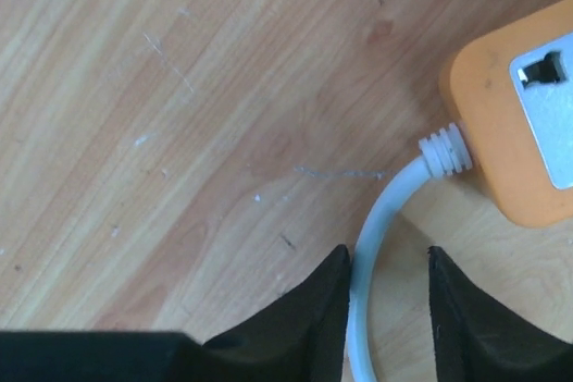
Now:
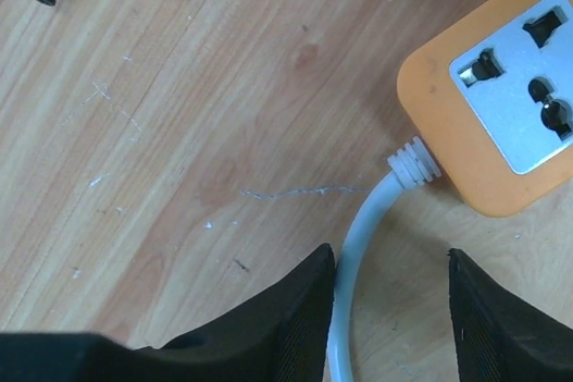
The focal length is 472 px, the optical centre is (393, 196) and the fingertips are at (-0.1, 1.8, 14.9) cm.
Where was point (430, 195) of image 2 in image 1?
[459, 188]
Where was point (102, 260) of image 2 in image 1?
[143, 221]
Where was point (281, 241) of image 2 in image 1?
[330, 221]
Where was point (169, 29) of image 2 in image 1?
out of view
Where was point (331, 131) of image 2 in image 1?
[396, 114]
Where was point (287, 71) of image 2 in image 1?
[357, 46]
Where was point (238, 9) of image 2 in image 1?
out of view
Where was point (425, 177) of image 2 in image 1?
[455, 168]
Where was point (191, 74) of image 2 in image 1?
[253, 37]
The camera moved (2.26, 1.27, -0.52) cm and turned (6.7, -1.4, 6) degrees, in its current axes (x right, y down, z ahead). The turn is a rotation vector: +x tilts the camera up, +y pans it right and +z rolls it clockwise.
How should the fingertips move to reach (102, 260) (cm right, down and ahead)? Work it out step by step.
In image 1: (143, 221)
Lens distortion: small
Corrected for the turn = (143, 221) rotated by (-6.7, 1.4, -6) degrees = (161, 302)
Disparity in x = 161 - 102 = 59 px
Pixels from centre = 161 - 393 = -232 px
Depth = (focal length * move right - pixels from centre * move ahead) / disparity = (472 * 2.26 - (-232) * (-0.52)) / 59 = (1066.72 - 120.64) / 59 = 946.08 / 59 = 16.0 cm
Right of the camera = (x - centre x) * depth / focal length = (102 - 393) * 16.0 / 472 = -9.9 cm
Down from the camera = (y - centre y) * depth / focal length = (260 - 196) * 16.0 / 472 = 2.2 cm
Offset = (right, down, depth) - fingertips = (-9.9, 2.2, 16.0) - (-0.1, 1.8, 14.9) = (-9.8, 0.4, 1.1) cm
Would closing now pinch that exact spot? no
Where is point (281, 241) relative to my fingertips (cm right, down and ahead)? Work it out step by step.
In image 1: (330, 221)
Lens distortion: small
Corrected for the turn = (330, 221) rotated by (-6.7, 1.4, -6) degrees = (347, 283)
Disparity in x = 347 - 281 = 66 px
Pixels from centre = 347 - 393 = -46 px
Depth = (focal length * move right - pixels from centre * move ahead) / disparity = (472 * 2.26 - (-46) * (-0.52)) / 66 = (1066.72 - 23.92) / 66 = 1042.8 / 66 = 15.8 cm
Right of the camera = (x - centre x) * depth / focal length = (281 - 393) * 15.8 / 472 = -3.7 cm
Down from the camera = (y - centre y) * depth / focal length = (241 - 196) * 15.8 / 472 = 1.5 cm
Offset = (right, down, depth) - fingertips = (-3.7, 1.5, 15.8) - (-0.1, 1.8, 14.9) = (-3.6, -0.3, 0.9) cm
Would closing now pinch that exact spot? maybe
